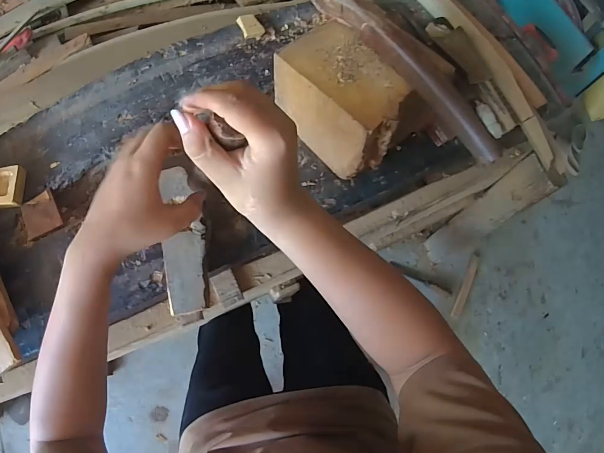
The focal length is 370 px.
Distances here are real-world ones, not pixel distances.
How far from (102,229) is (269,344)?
3.099 feet

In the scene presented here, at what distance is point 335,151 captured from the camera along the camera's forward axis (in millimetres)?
490

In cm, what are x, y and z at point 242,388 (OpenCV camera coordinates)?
(-9.0, 26.3, 55.9)

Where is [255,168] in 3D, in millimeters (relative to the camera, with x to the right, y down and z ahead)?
(-29, -37, 237)

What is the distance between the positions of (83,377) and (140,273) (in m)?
0.229

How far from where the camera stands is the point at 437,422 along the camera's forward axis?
0.808 feet

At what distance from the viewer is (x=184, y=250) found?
1.506ft

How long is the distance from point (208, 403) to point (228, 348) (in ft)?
0.479

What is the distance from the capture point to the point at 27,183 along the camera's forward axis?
479 millimetres

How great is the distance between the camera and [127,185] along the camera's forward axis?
0.259 meters

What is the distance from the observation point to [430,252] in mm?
1259

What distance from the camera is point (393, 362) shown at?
32.9 centimetres

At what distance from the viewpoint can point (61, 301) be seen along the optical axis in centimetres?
25.2

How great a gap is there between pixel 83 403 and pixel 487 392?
13.31 inches

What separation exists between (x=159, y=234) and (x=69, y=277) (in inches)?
3.29

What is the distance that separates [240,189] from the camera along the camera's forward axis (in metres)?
0.247

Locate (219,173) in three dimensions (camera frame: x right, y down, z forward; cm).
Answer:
(-5.3, -3.5, 23.8)

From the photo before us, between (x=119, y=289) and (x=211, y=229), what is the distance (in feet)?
0.501
